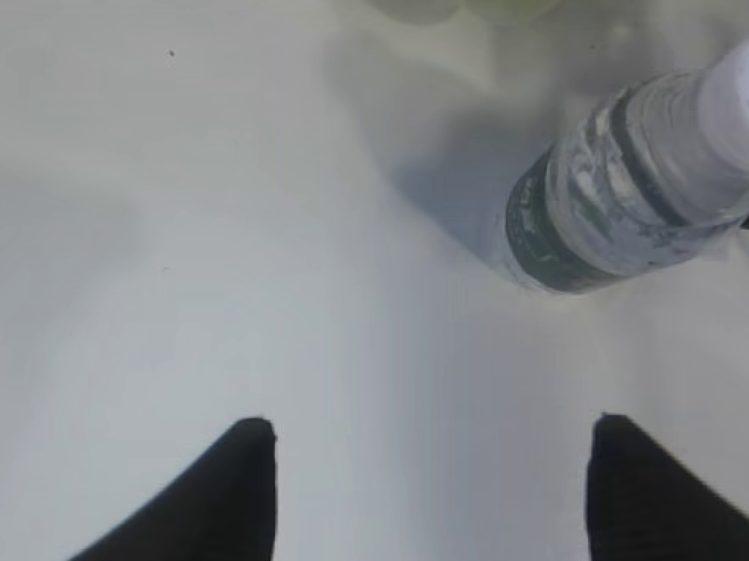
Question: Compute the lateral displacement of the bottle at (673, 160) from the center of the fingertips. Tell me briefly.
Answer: Estimate: 66 millimeters right.

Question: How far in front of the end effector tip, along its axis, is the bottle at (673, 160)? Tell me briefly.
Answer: 101 millimeters or so.

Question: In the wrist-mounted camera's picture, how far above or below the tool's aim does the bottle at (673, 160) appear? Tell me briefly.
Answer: Moving 28 millimeters up aligns it.

